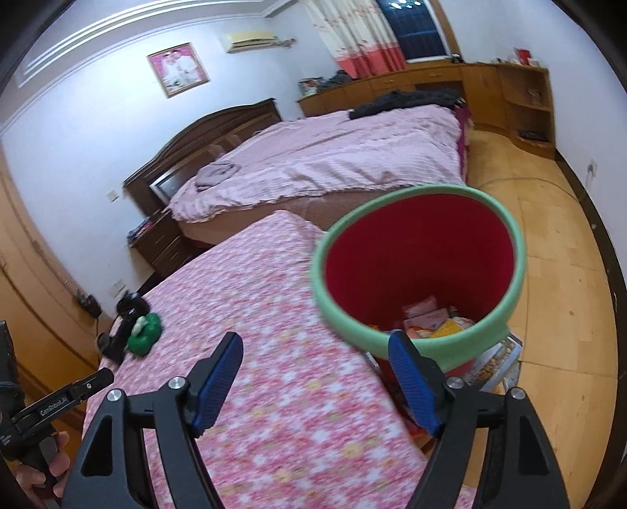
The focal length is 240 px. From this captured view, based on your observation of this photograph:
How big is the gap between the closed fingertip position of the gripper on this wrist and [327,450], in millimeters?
99

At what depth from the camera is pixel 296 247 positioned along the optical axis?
1.192 ft

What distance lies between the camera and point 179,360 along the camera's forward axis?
28.1cm

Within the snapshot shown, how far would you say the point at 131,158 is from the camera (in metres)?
1.54

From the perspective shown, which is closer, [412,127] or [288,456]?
[288,456]

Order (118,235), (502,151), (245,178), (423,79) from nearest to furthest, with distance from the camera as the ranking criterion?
(245,178) < (502,151) < (118,235) < (423,79)

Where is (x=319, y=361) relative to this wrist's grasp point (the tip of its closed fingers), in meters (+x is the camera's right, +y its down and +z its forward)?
(0.004, 0.046, 0.082)

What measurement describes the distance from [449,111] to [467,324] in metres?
1.21

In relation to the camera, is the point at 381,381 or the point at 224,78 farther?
the point at 224,78

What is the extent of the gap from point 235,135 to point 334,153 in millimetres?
1977

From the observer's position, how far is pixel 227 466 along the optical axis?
15.6cm

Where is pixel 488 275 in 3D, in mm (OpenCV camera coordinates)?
(248, 5, 277)

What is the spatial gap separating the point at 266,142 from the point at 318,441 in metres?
2.22

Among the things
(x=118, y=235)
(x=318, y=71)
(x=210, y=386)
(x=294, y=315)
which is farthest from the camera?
(x=318, y=71)

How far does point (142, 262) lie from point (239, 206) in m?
1.48

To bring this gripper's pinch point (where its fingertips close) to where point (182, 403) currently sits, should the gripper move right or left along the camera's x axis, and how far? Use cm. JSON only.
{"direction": "left", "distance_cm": 4.5}

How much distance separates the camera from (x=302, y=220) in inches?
20.81

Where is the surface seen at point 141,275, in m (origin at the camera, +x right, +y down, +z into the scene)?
(-1.619, 0.028, 1.827)

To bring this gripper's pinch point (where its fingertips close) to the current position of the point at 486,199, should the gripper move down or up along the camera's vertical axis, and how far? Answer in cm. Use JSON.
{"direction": "up", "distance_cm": 12.5}

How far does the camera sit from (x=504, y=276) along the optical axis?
21.5 cm

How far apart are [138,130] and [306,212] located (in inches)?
82.18

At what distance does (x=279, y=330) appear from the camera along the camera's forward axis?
0.26 metres

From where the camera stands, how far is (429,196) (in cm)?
30.3

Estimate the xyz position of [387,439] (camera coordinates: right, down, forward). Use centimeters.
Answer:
(5.3, 12.1, 13.7)

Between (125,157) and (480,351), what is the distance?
2.54 meters

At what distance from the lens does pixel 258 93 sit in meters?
2.40

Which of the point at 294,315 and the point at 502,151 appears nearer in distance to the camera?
the point at 294,315
